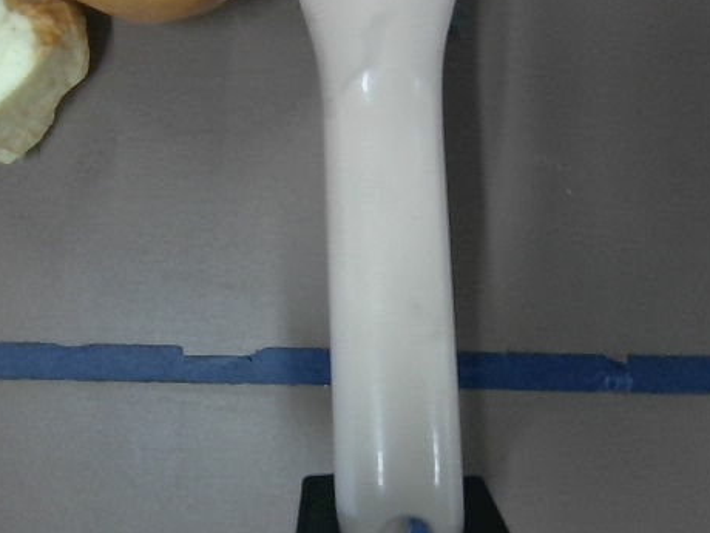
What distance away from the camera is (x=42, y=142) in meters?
0.188

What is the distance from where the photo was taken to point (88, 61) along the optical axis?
7.30 inches

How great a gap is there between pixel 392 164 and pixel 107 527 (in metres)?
0.134

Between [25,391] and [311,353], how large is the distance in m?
0.078

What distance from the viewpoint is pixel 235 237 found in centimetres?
18.9

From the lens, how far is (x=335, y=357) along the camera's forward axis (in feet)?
0.435

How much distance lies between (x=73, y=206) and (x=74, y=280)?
0.020m

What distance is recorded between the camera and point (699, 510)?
19.3 cm

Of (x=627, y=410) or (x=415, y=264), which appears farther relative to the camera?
(x=627, y=410)

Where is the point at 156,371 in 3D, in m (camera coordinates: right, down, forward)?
(-0.053, 0.028, 0.191)

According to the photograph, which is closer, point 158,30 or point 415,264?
point 415,264

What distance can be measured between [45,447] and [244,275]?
0.072m

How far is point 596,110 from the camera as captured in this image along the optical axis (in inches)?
7.29

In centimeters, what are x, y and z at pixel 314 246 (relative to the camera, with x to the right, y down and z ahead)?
(-1.1, -0.5, 18.9)

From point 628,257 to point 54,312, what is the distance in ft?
0.499

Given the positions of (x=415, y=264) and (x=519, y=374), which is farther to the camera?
(x=519, y=374)

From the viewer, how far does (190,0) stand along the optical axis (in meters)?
0.156

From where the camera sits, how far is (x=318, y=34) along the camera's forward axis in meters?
0.136

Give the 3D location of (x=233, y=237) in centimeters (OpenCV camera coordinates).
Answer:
(-3.2, -0.8, 18.9)

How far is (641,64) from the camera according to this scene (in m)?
0.184

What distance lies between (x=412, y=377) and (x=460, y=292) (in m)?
0.066
